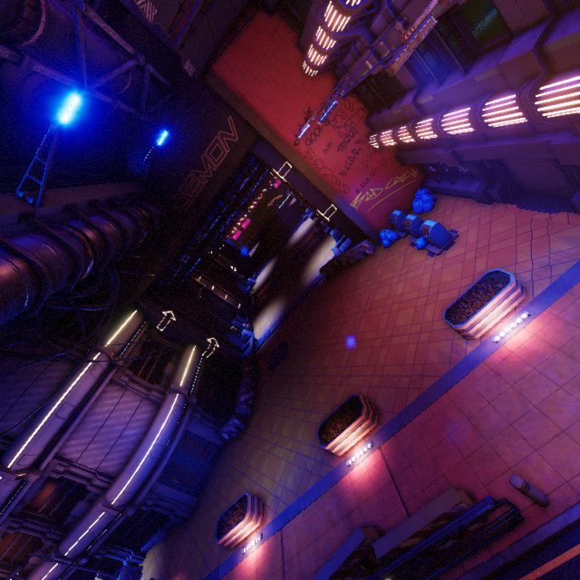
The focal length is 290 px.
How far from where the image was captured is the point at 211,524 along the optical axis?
14086mm

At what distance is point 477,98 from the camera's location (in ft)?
26.3

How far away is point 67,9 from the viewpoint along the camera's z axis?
9500 mm

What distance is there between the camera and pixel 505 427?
23.3 ft

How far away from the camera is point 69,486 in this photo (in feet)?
49.3

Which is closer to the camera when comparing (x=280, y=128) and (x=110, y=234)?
(x=110, y=234)

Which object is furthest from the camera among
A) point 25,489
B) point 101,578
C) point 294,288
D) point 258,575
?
point 294,288

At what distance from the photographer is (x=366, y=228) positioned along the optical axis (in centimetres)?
1697

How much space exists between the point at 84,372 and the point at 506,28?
1953cm

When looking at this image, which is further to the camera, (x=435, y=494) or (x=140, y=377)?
(x=140, y=377)

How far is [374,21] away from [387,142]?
5.18 m

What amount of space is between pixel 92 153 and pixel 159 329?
11477 millimetres

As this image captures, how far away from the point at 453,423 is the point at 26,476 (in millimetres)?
17559

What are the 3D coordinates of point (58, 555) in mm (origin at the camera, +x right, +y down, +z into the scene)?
(-12002, 13786, 15031)

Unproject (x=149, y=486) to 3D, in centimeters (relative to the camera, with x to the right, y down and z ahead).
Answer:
(-711, 990, 1463)

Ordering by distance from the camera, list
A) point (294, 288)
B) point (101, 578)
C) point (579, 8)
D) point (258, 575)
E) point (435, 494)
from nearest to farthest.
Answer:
point (579, 8) < point (435, 494) < point (258, 575) < point (101, 578) < point (294, 288)

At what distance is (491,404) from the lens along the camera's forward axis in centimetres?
763

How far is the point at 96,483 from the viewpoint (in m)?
14.3

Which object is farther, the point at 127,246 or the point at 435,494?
the point at 127,246

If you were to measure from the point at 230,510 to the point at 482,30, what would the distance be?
1801cm

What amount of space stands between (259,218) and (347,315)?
56.4 metres

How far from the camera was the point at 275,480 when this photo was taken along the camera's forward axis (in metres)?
12.4

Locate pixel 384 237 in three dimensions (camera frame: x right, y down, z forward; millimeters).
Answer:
(5388, -2965, 16500)
